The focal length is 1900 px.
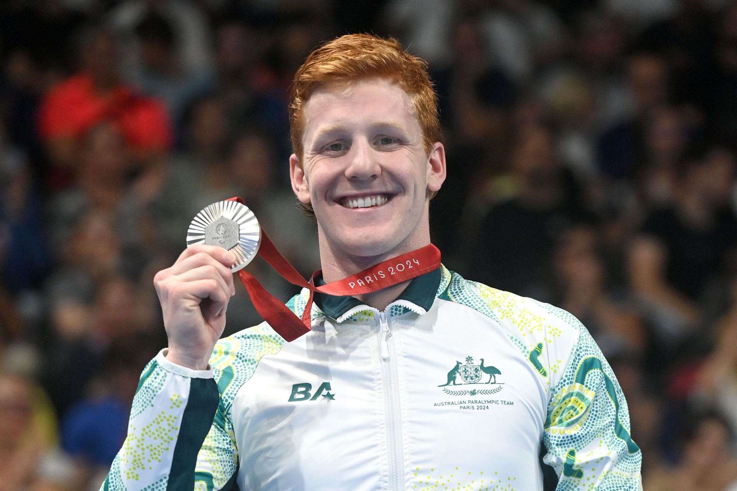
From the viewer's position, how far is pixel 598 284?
38.7ft

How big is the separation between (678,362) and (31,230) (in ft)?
15.1

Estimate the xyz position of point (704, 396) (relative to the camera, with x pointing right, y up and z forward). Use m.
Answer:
(1.96, -0.88, 11.11)

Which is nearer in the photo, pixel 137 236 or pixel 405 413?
pixel 405 413

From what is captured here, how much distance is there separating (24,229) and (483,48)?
3884 millimetres

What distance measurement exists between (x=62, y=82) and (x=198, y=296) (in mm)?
10203

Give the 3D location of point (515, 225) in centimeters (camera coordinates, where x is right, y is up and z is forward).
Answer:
(92, 13, 1198)

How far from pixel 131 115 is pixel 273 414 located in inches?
360

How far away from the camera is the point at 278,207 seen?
43.2ft

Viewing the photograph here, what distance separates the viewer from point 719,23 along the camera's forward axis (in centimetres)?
1452

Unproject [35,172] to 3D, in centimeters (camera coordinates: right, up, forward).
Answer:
(-247, 54, 1409)

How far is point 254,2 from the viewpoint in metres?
15.8

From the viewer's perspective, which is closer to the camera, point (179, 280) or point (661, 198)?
point (179, 280)

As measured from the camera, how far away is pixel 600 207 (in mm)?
13094

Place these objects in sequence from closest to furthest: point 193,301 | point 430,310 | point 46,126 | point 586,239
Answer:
point 193,301 < point 430,310 < point 586,239 < point 46,126

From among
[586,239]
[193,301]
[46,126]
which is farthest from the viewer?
[46,126]

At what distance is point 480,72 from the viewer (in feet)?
47.4

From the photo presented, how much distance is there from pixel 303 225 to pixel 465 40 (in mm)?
2277

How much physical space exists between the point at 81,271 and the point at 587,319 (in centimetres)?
350

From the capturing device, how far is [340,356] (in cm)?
513

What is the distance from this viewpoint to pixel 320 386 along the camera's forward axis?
5.04 metres

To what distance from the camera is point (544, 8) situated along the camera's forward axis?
15.6 meters
